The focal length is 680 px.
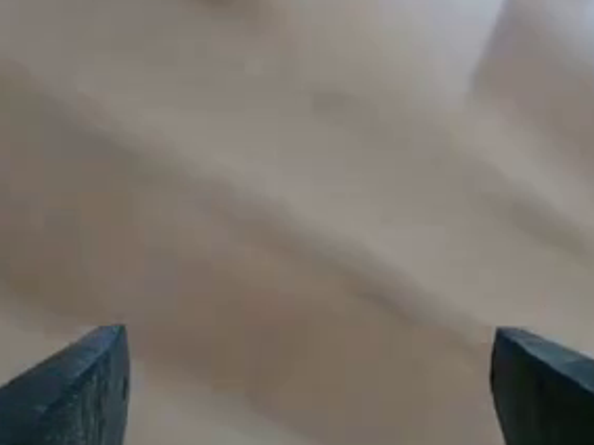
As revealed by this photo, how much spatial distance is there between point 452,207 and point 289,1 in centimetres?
6.5

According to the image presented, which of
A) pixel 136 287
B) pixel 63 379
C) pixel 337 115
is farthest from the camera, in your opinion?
pixel 337 115

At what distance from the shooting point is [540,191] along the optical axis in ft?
0.619

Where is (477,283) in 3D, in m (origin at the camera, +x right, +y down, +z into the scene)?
(0.046, 0.016, 0.177)

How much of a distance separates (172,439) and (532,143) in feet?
0.399

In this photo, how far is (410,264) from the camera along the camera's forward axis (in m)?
0.168

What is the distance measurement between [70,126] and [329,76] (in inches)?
2.43

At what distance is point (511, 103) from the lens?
7.34 inches

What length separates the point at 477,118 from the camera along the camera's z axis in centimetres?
18.1

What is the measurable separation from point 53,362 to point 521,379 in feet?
0.215

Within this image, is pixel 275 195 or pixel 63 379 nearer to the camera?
pixel 63 379

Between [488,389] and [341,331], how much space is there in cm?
4.5

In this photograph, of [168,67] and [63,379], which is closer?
[63,379]

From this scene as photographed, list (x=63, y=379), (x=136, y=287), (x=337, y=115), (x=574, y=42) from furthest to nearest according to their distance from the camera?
(x=574, y=42) → (x=337, y=115) → (x=136, y=287) → (x=63, y=379)

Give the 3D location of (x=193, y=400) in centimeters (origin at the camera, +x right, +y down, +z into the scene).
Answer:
(-2.2, 3.8, 14.2)

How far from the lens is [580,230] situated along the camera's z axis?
0.637 ft

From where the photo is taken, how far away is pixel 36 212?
131 mm

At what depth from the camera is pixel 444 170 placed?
0.175 meters

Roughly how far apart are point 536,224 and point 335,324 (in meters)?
0.066

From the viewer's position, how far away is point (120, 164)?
0.139 meters

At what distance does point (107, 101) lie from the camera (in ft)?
0.455

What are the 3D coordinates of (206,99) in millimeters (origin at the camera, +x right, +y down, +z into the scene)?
(-20, -27, 148)

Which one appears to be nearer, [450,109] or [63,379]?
[63,379]
